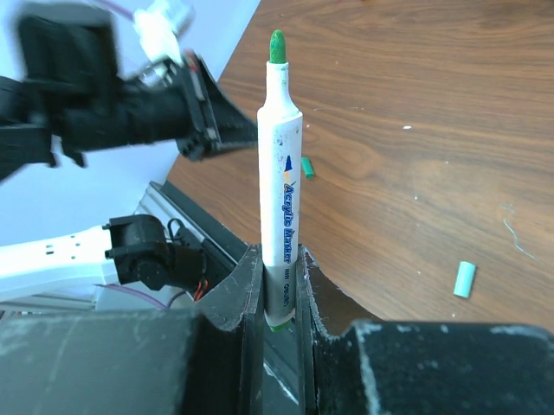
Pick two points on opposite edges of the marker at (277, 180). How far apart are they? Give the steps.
Physical size ≈ 1.2 cm
Opposite edges: (260, 180), (299, 180)
Size in the image = 299 − 260 = 39 px
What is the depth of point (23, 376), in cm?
3.0
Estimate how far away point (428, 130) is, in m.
0.371
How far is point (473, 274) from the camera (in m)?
0.300
